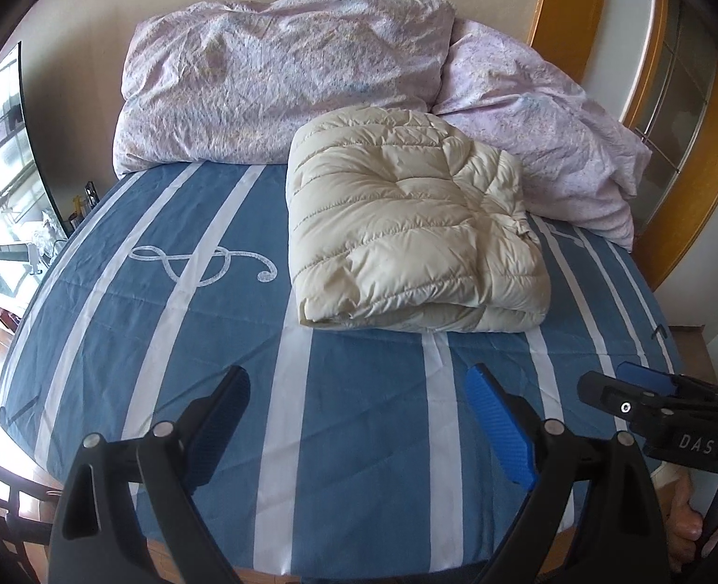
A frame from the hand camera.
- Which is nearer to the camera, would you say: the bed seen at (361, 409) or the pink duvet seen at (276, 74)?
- The bed
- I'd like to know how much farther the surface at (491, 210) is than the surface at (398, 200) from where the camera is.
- Roughly 53 mm
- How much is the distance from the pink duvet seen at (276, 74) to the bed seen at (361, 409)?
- Roughly 491 mm
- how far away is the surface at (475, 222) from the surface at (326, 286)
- Roughly 149 mm
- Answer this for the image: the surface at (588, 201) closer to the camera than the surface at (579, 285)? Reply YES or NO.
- NO
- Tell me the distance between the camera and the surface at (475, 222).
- Roughly 249 mm
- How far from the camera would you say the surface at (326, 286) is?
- Roughly 215 mm
